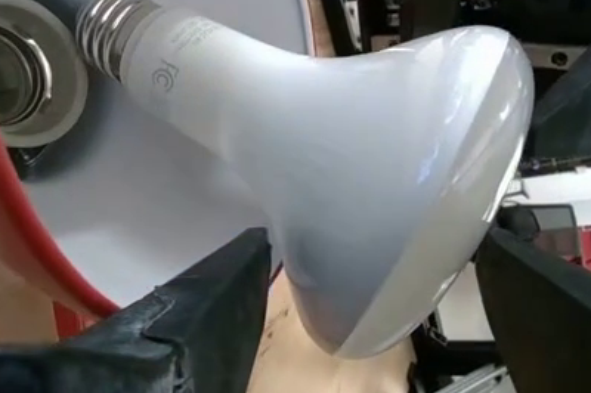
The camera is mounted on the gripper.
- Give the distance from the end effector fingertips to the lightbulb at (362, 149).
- 2.7 cm
